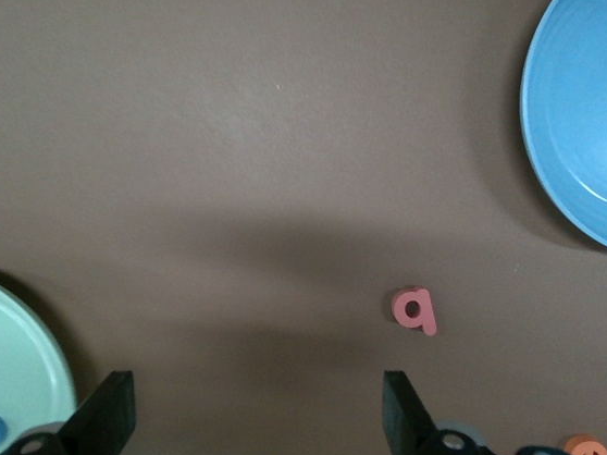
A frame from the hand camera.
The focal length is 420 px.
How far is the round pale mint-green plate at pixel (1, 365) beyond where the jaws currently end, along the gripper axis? ~11.4cm.
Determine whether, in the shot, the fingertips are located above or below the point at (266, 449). Above.
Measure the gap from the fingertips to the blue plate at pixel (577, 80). ~26.1cm.
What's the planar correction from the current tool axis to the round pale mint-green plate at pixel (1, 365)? Left by 18.2cm, then down by 4.6cm.
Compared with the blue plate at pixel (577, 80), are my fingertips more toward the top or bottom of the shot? Bottom.
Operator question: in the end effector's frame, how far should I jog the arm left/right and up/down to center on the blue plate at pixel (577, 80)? Right by 19.1cm, then up by 14.1cm.
